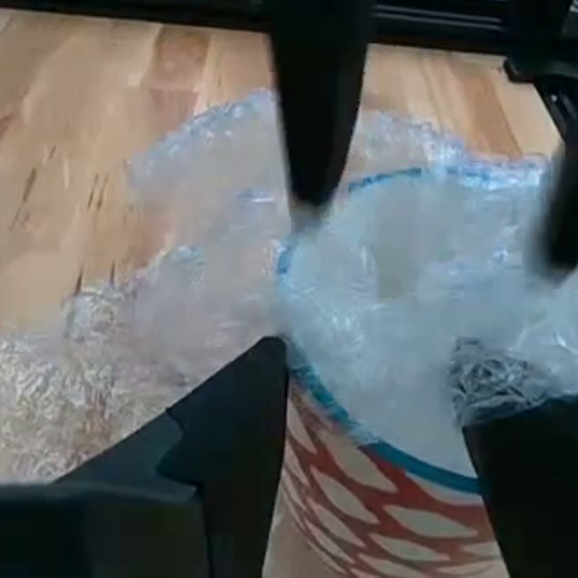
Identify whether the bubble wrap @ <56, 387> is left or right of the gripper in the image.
left
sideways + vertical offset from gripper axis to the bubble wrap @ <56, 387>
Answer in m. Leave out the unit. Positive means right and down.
(-0.096, 0.047)
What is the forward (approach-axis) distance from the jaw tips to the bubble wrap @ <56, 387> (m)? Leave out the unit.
0.065
